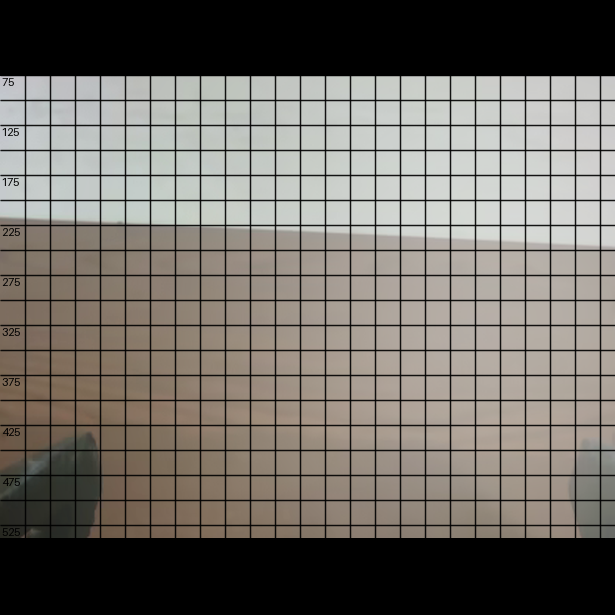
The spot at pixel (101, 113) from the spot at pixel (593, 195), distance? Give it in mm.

Approximately 576 millimeters.

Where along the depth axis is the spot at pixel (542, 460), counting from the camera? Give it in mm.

Estimated at 300 millimeters.

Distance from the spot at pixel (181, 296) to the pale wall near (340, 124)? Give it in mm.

roughly 255 millimeters

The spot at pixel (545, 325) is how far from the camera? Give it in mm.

Roughly 429 millimeters from the viewpoint.

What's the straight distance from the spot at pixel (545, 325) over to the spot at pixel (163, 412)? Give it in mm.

They're about 335 millimeters apart.

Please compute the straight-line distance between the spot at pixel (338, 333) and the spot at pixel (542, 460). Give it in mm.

I get 191 millimeters.

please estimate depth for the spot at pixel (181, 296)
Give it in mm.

The depth is 483 millimeters.

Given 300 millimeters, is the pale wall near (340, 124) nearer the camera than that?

No.

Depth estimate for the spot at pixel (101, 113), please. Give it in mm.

Maybe 564 millimeters.

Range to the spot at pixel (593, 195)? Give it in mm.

It's 527 millimeters away.

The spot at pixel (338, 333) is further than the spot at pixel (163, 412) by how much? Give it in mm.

by 79 millimeters

